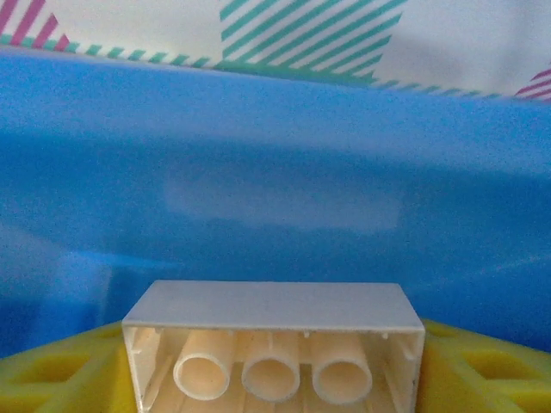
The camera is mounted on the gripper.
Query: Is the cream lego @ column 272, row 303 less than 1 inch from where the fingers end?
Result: Yep.
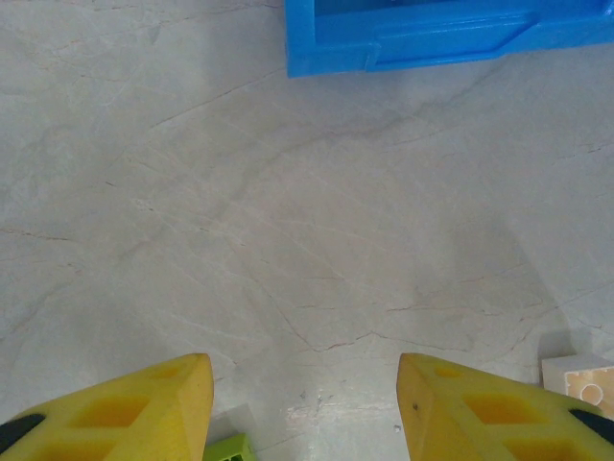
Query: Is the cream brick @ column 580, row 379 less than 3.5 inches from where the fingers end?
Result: Nope.
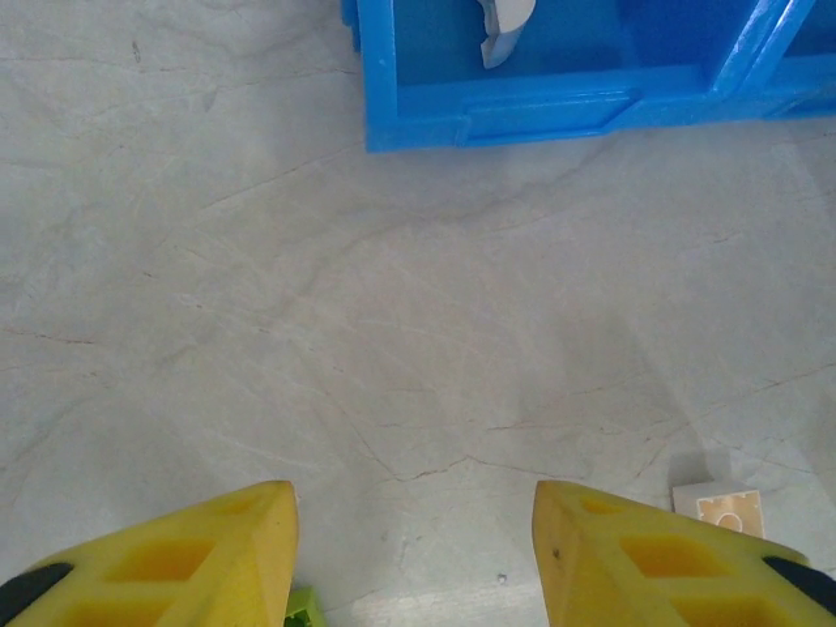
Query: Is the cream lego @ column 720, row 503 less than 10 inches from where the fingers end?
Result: Yep.
